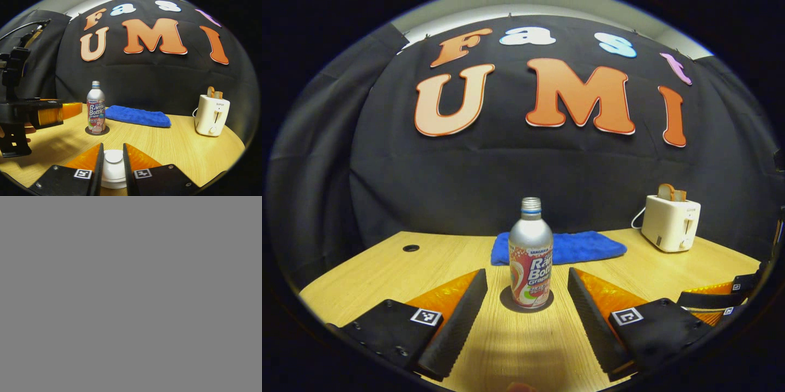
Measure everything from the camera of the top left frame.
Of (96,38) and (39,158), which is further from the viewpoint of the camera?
(96,38)

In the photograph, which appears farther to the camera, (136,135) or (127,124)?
(127,124)

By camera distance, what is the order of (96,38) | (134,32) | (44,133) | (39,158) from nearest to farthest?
(39,158), (44,133), (134,32), (96,38)

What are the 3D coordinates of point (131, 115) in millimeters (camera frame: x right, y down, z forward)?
(3, 100, 491)

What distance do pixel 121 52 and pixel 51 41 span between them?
725mm

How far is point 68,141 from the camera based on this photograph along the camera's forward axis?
0.786 feet

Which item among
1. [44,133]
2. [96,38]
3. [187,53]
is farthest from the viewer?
[96,38]

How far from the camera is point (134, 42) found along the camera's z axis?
1.648 feet

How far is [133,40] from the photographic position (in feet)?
1.64

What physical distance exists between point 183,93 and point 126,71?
364 millimetres

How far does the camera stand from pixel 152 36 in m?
0.45

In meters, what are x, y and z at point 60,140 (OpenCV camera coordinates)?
(-0.230, 0.162, 0.235)

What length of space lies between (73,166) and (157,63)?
561 millimetres

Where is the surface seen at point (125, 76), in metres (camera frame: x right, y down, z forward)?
(-0.030, -0.143, 0.574)

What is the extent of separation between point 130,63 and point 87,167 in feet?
1.87

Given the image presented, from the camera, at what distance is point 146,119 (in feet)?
1.46

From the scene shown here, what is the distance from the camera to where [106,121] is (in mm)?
447

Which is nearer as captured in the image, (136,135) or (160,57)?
(136,135)

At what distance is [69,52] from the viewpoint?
0.65 metres

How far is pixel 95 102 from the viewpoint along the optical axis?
0.979 feet

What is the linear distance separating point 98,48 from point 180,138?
741 mm

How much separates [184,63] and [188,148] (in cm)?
44.8

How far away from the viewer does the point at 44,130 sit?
0.861 feet
